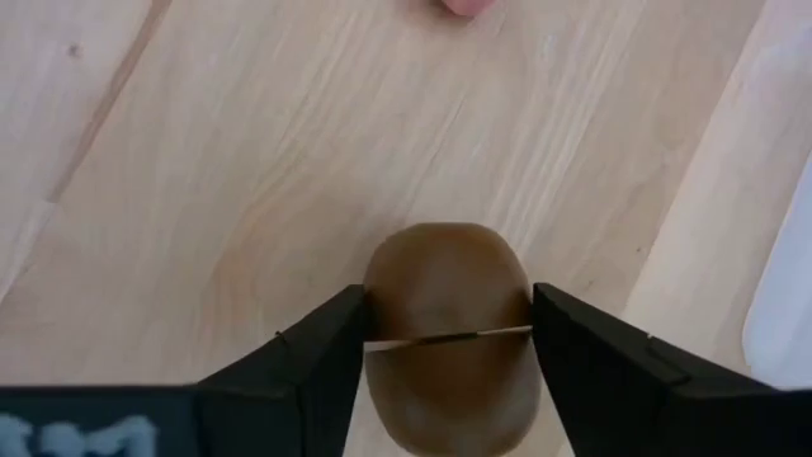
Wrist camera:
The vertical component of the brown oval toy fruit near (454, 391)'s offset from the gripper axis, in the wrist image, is 1.0 centimeters down.
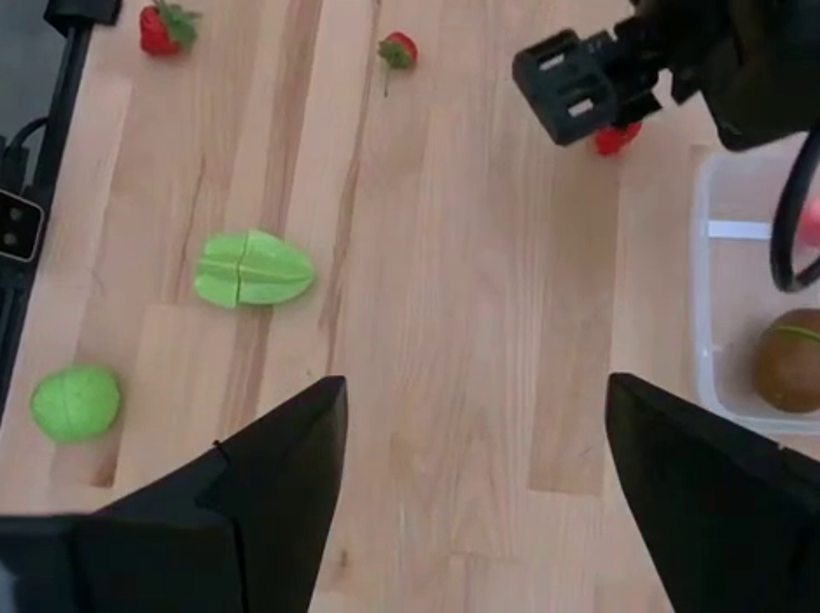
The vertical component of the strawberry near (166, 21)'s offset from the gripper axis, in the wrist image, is 10.4 centimeters up.
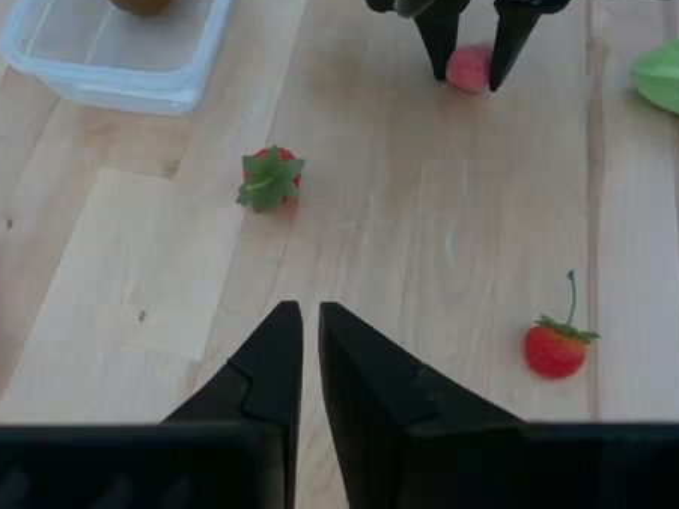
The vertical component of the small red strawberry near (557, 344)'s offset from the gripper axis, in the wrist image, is 6.6 centimeters down.
